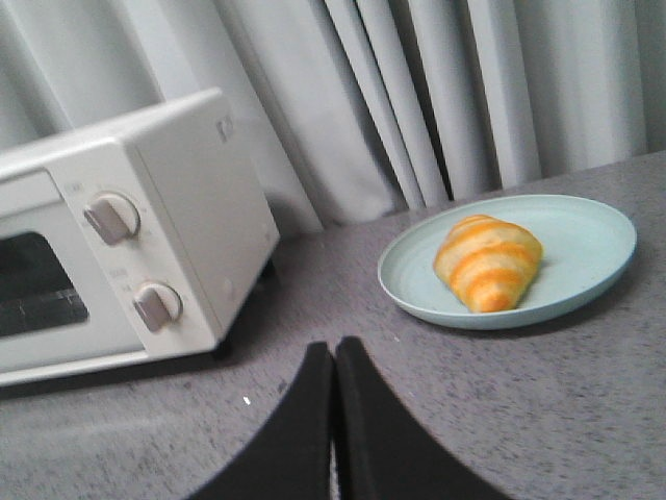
How far must I push the gripper forward so the fingertips line up with the pale blue-green plate located at (584, 224), in inches?
Answer:
about 12.4 in
Please say distance from gripper finger tip until the bread located at (487, 261). Report lengths in inches.
Answer:
about 11.2 in
Relative to the gripper, how far over to the left or right is the pale blue-green plate located at (584, 224), in inches?
Answer:
right 8.5 in
